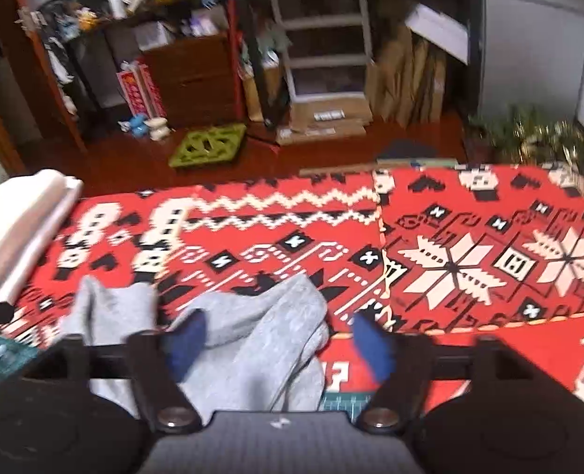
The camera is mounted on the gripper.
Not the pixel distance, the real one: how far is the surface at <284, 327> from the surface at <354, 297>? Approx. 0.07m
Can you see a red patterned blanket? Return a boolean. True
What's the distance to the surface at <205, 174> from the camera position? Approx. 1.53m
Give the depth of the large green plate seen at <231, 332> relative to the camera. No large green plate visible
